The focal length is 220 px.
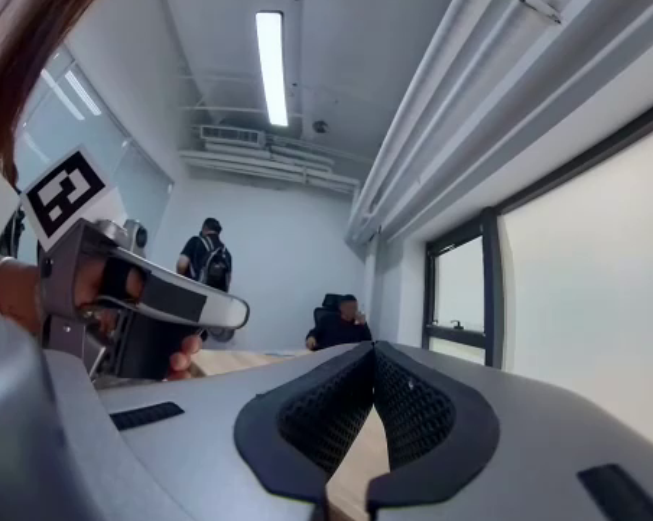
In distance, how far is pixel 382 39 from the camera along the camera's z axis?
52.23 inches

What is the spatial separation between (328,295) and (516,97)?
8.129ft

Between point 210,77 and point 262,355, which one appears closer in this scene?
point 262,355

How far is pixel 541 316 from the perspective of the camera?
0.783m

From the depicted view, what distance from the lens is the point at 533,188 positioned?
0.826 m

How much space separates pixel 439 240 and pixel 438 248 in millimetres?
85

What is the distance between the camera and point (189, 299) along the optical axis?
5.77 inches

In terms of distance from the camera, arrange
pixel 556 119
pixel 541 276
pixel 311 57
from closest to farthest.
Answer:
pixel 556 119 < pixel 541 276 < pixel 311 57

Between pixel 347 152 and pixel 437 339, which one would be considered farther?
pixel 347 152

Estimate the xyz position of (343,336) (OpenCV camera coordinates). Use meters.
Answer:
(0.152, 0.777, 2.180)

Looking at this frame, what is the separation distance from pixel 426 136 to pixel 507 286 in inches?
40.19

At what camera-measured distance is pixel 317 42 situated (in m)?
1.495

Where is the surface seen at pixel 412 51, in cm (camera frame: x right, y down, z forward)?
(68.9, -188.7, 134.5)

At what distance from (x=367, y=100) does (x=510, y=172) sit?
1899 mm

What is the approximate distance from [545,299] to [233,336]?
3.241 metres

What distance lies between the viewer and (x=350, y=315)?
2325 mm

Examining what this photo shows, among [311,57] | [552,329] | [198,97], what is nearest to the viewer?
[552,329]

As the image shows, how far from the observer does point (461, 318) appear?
1.485 metres

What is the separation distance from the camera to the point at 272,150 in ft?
9.496

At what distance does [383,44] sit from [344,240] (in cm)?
243.7

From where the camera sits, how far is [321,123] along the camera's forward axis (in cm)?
216.6

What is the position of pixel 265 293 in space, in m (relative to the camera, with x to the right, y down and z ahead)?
(-0.829, 0.450, 2.977)

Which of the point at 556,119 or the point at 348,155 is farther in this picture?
the point at 348,155
